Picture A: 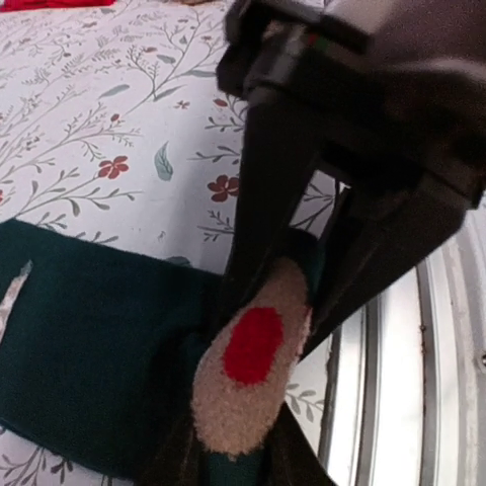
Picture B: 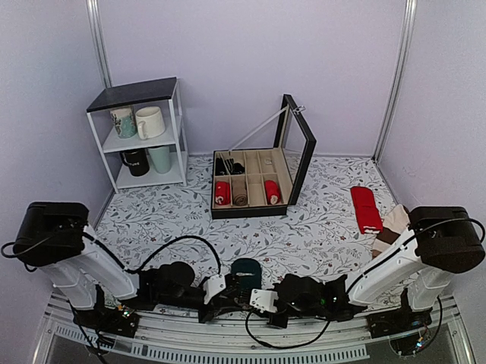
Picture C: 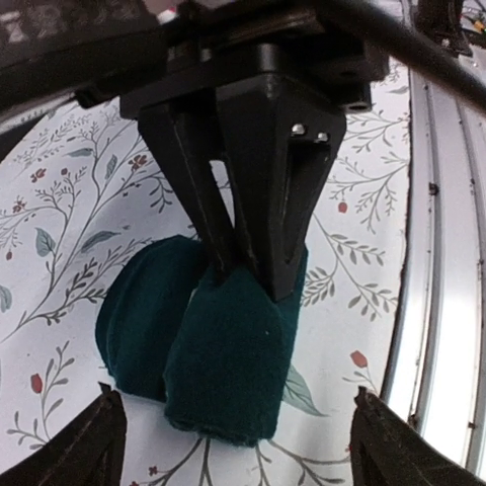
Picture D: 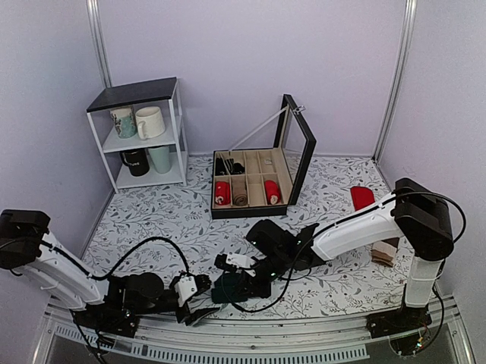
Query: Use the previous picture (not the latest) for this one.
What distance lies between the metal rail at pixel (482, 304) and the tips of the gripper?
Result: Around 0.131 m
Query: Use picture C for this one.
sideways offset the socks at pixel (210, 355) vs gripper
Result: 0.009 m to the left
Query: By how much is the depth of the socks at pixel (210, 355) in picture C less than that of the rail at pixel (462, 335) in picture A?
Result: 0.026 m
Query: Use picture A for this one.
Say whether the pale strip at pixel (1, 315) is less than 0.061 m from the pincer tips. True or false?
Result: False
